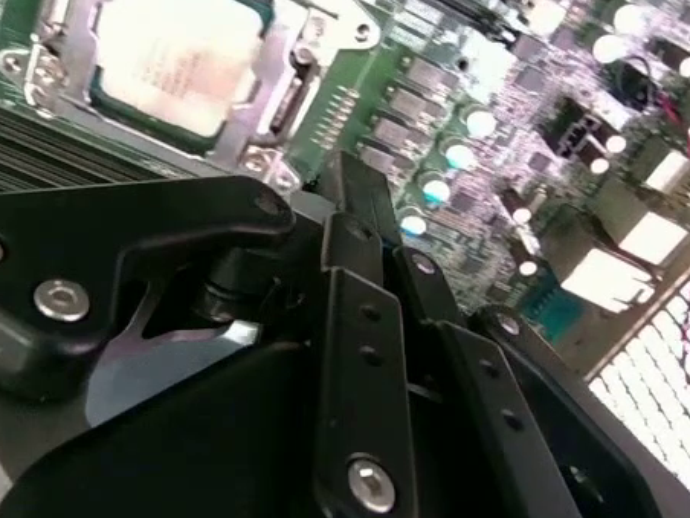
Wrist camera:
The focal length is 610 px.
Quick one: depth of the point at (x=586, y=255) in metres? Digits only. 0.19
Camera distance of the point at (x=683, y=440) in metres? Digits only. 0.17
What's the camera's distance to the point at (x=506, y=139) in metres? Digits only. 0.20
